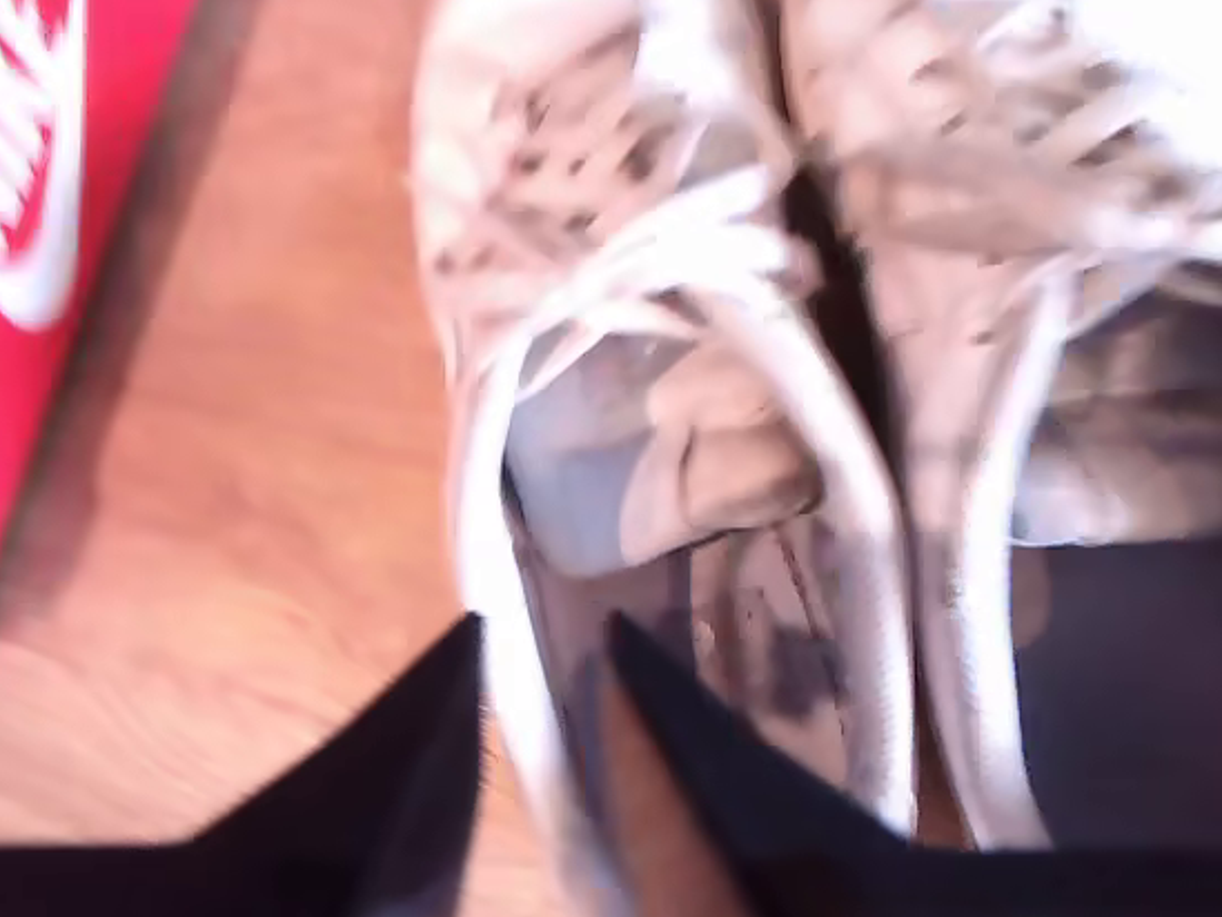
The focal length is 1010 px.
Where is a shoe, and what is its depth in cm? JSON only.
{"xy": [664, 464], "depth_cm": 21.7}
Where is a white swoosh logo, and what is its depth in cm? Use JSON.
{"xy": [27, 290], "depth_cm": 29.7}
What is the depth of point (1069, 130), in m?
0.187
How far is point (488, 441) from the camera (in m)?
0.189
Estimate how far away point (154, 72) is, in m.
0.312
